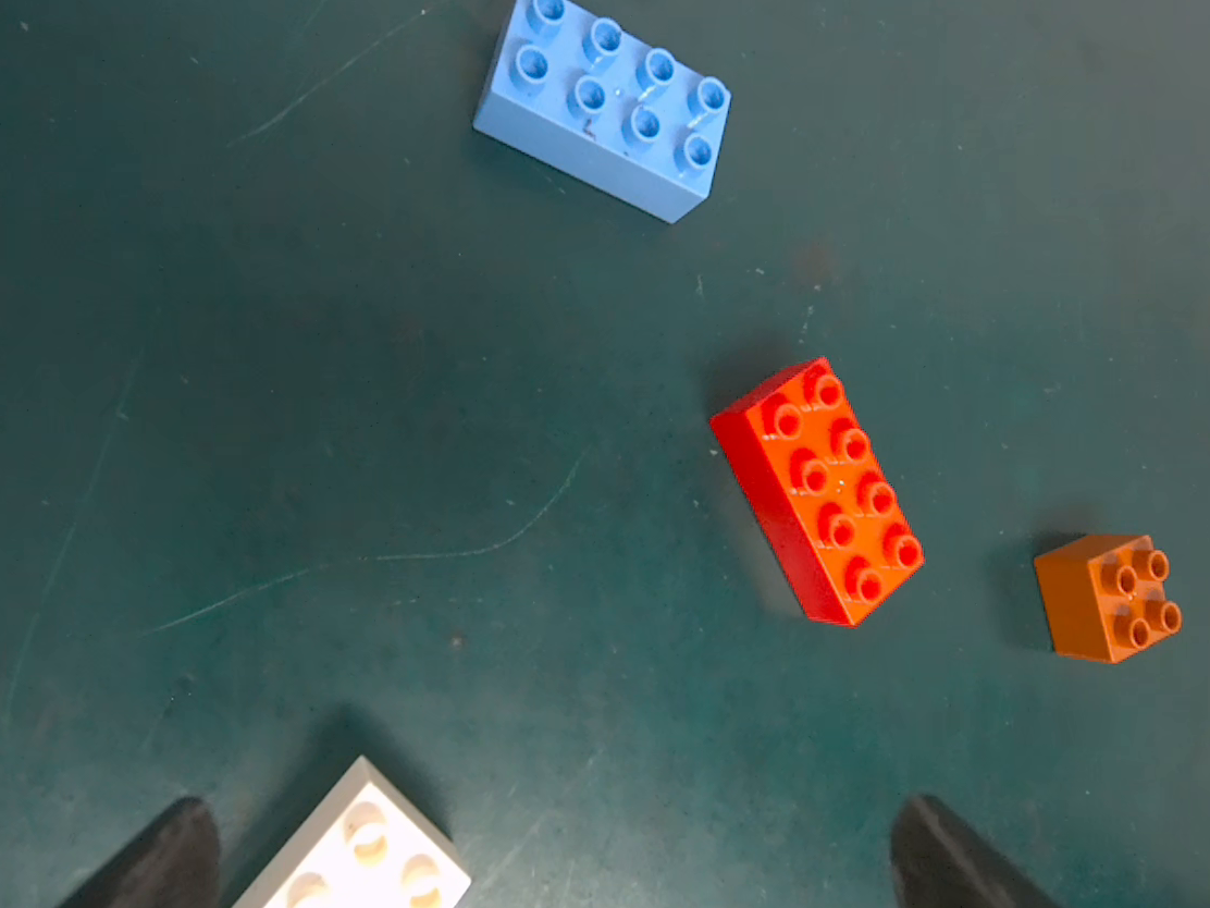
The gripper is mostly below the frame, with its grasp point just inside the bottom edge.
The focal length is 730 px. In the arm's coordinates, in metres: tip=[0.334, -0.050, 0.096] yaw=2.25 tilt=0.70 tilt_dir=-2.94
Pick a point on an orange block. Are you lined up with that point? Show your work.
Orange block: pixel (1111, 611)
Where the gripper would land if it went straight down: (430, 721)
Offset right in the image ≈ 0.209 m
Offset up in the image ≈ 0.017 m
Image right, in the arm's axes = (cos(yaw), sin(yaw)) = (cos(2.25), sin(2.25)) = (-0.628, 0.778)
Image up, in the arm's axes = (-sin(yaw), cos(yaw)) = (-0.778, -0.628)
Move = offset right × image right + offset up × image up = 0.209 × (-0.628, 0.778) + 0.017 × (-0.778, -0.628) = (-0.144, 0.152) m
Target = tip + move = (0.334, -0.050) + (-0.144, 0.152) = (0.190, 0.102) m
Length of the move = √((-0.144)² + 0.152²) = 0.209 m
Lined up (within 0.02 m)? 0.209 ≥ 0.02, so no
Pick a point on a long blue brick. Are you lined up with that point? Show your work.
Long blue brick: pixel (596, 102)
Where the gripper would land if it went straight down: (430, 721)
Offset right in the image ≈ 0.035 m
Offset up in the image ≈ 0.140 m
Image right, in the arm's axes = (cos(yaw), sin(yaw)) = (cos(2.25), sin(2.25)) = (-0.628, 0.778)
Image up, in the arm's axes = (-sin(yaw), cos(yaw)) = (-0.778, -0.628)
Move = offset right × image right + offset up × image up = 0.035 × (-0.628, 0.778) + 0.140 × (-0.778, -0.628) = (-0.131, -0.061) m
Target = tip + move = (0.334, -0.050) + (-0.131, -0.061) = (0.203, -0.111) m
Length of the move = √((-0.131)² + (-0.061)²) = 0.145 m
Lined up (within 0.02 m)? 0.145 ≥ 0.02, so no
